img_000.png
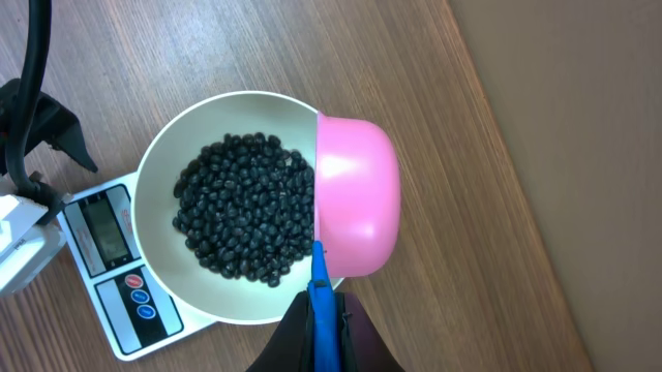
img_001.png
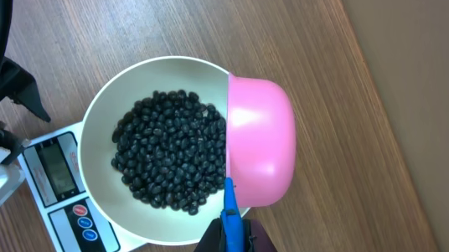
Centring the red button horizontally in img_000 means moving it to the right.
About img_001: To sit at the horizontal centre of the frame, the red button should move right.
